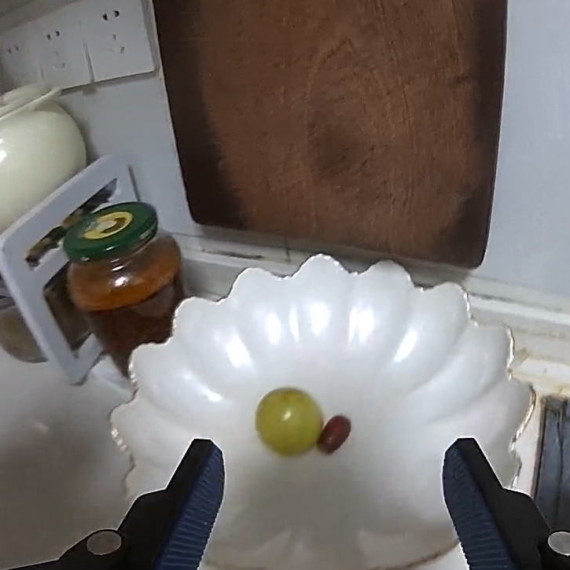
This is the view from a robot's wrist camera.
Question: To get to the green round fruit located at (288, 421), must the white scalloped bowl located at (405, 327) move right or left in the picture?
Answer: Left

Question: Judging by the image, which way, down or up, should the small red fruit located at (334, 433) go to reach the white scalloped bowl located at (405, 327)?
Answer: Up

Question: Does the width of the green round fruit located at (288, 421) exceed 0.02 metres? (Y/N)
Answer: Y

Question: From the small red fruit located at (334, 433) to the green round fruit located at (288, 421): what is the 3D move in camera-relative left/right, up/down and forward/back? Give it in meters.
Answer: 0.031 metres left, 0.012 metres up, 0.016 metres back

